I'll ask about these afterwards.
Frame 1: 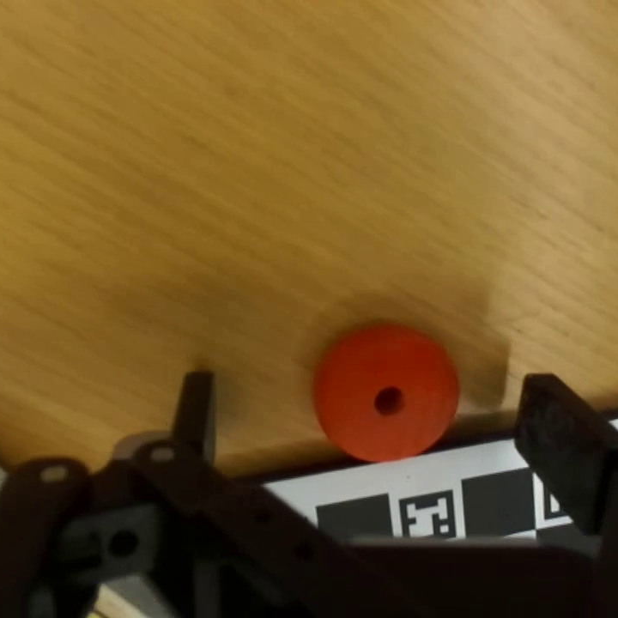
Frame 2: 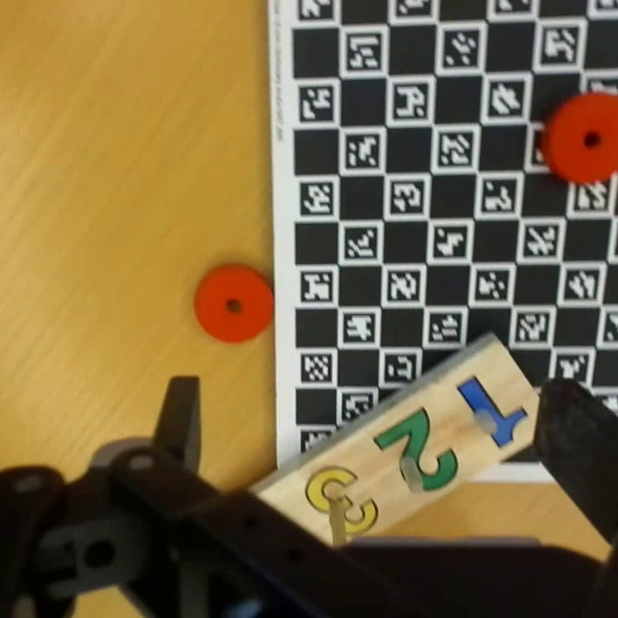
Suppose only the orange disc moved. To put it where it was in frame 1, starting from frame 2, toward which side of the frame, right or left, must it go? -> right
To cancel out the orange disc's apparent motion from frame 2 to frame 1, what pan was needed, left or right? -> right
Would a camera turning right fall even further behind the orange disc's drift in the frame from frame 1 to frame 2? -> yes
